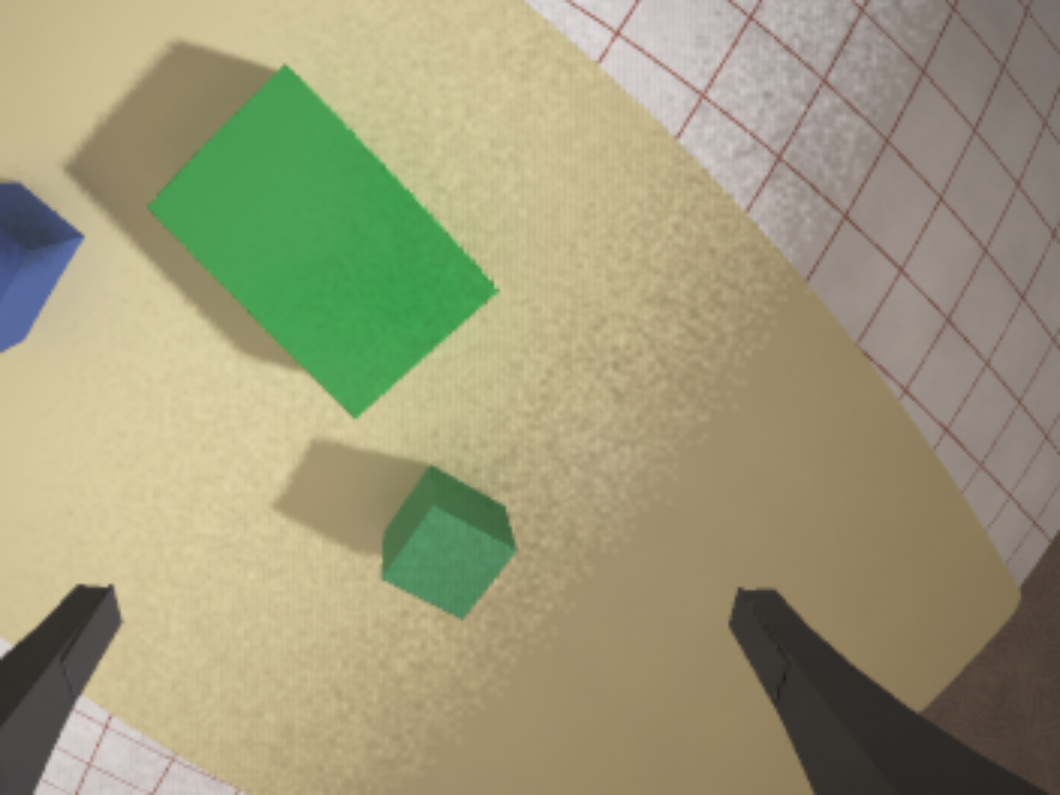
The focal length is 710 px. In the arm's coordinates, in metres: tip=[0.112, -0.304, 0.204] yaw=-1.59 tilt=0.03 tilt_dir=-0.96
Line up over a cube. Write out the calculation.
Cube: pixel (447, 543)
Spot straight below the gripper: (416, 379)
Error right in the image ≈ 0.009 m
Error up in the image ≈ -0.044 m
Image right, in the arm's axes = (cos(yaw), sin(yaw)) = (cos(-1.59), sin(-1.59)) = (-0.019, -1.000)
Image up, in the arm's axes = (-sin(yaw), cos(yaw)) = (1.000, -0.019)
Move = error right × image right + error up × image up = 0.009 × (-0.019, -1.000) + (-0.044) × (1.000, -0.019) = (-0.044, -0.008) m
New position = tip + move = (0.112, -0.304) + (-0.044, -0.008) = (0.068, -0.312) m
Distance to move = √((-0.044)² + (-0.008)²) = 0.045 m
Lined up before the move (within 0.02 m)? 0.045 ≥ 0.02, so no
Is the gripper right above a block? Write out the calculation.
Block: pixel (320, 242)
Spot straight below the gripper: (416, 379)
Error right in the image ≈ -0.027 m
Error up in the image ≈ 0.047 m
Image right, in the arm's axes = (cos(yaw), sin(yaw)) = (cos(-1.59), sin(-1.59)) = (-0.019, -1.000)
Image up, in the arm's axes = (-sin(yaw), cos(yaw)) = (1.000, -0.019)
Move = error right × image right + error up × image up = -0.027 × (-0.019, -1.000) + 0.047 × (1.000, -0.019) = (0.048, 0.026) m
New position = tip + move = (0.112, -0.304) + (0.048, 0.026) = (0.160, -0.278) m
Distance to move = √(0.048² + 0.026²) = 0.055 m
Lined up (within 0.02 m)? 0.055 ≥ 0.02, so no
